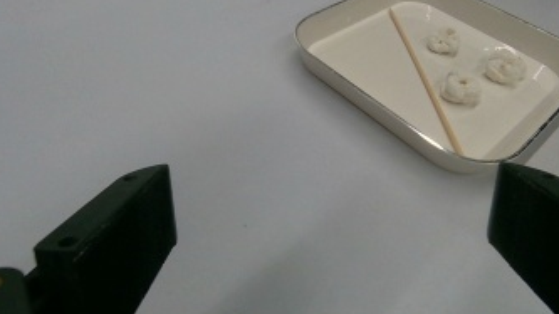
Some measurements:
If this image were split down the middle into two tiles, which tile would hold the white puff at (460, 93), right or left?
=> Right
To set a cup down as far from the thin wooden skewer at (393, 17) as possible, which side of the image should it go on, right or left?
=> Left
Dragging the thin wooden skewer at (393, 17) to the right in the image: away from the centre or toward the centre?
=> Away from the centre
Cutting away the image from the top down, is the thin wooden skewer at (393, 17) gone before the white puff at (460, 93)?
=> Yes
